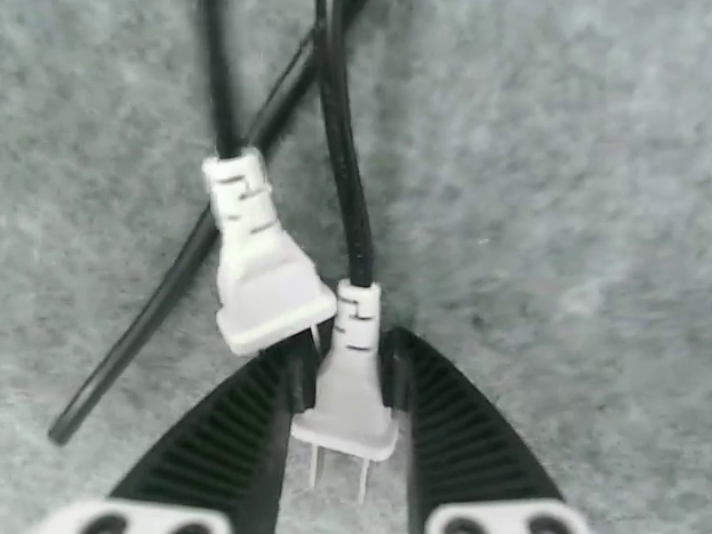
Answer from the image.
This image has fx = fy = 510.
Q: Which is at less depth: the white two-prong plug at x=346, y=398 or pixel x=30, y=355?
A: I'd say the white two-prong plug at x=346, y=398.
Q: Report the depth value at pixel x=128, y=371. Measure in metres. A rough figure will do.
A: Pixel x=128, y=371 sits about 0.16 metres away.
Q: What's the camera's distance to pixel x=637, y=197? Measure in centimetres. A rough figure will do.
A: Somewhere near 11 centimetres.
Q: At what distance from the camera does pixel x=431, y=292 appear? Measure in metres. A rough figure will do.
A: Depth: 0.13 metres.
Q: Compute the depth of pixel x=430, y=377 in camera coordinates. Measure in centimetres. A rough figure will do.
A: Estimated at 11 centimetres.
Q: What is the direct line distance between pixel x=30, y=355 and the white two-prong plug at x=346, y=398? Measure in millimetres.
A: Roughly 104 millimetres.
